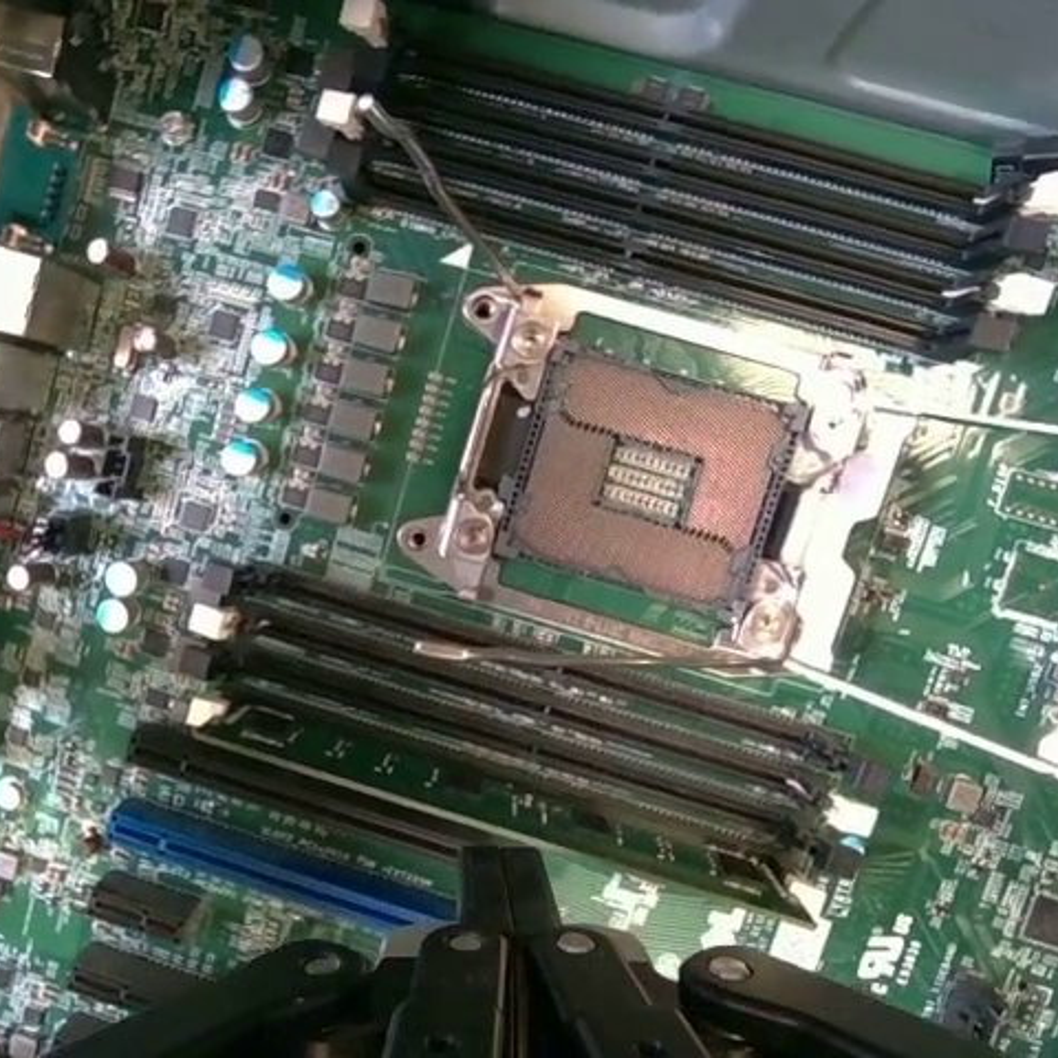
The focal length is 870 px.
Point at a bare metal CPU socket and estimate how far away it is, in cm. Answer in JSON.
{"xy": [651, 479], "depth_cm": 20.2}
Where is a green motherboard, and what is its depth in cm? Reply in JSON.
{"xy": [984, 622], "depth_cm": 19.8}
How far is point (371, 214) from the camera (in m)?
0.20
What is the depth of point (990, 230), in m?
0.18
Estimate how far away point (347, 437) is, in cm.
20.7
